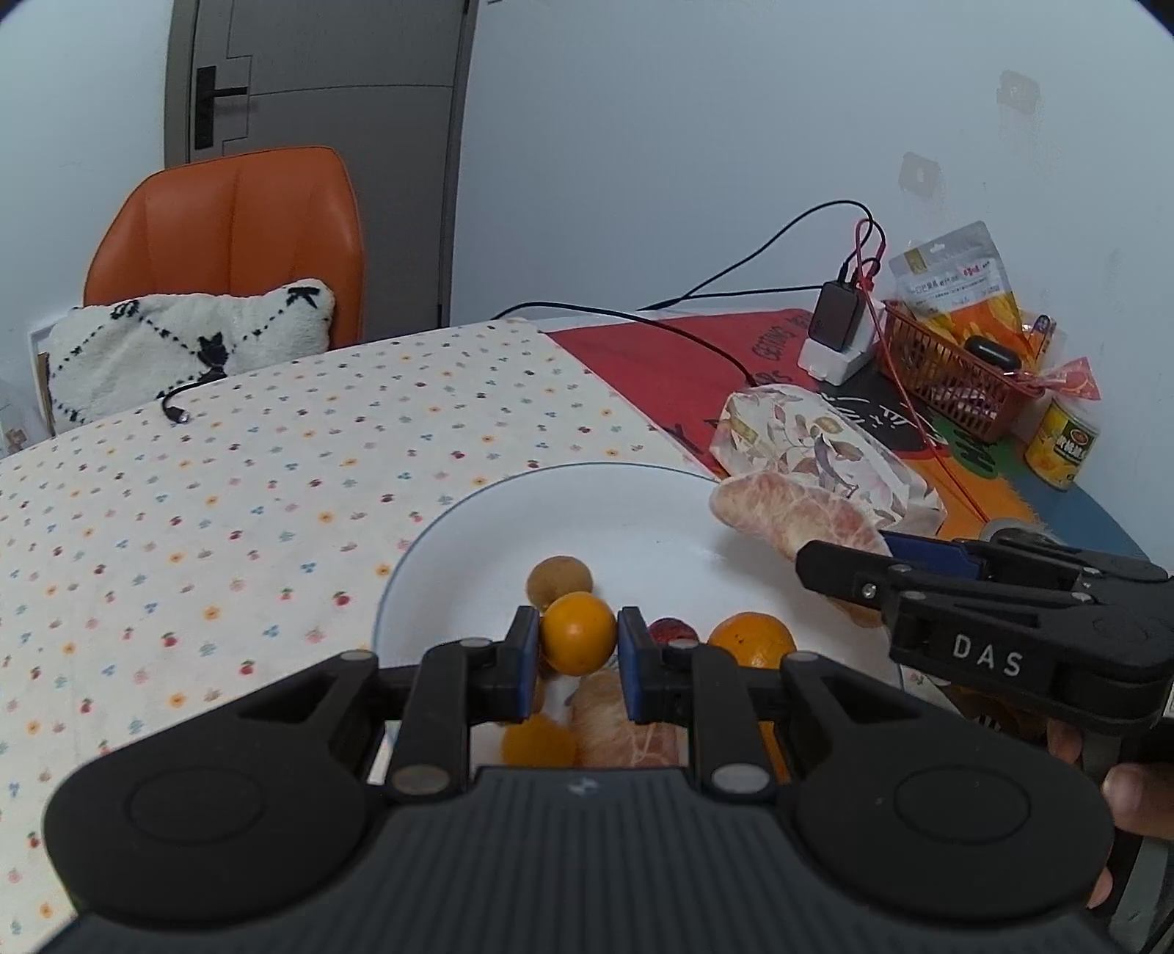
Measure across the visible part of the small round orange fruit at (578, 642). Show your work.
True size ≈ 2.4 cm
Endpoints: (578, 592), (578, 676)
Size in pixels = 676 − 592 = 84 px
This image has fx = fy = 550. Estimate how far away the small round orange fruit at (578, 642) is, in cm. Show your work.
Distance = focal length × true size ÷ size in pixels = 550 × 2.4 ÷ 84 = 15.7 cm
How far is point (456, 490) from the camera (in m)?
0.298
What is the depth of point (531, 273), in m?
1.305
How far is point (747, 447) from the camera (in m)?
0.327
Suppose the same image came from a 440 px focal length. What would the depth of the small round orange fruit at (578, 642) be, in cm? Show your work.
Distance = focal length × true size ÷ size in pixels = 440 × 2.4 ÷ 84 = 12.6 cm
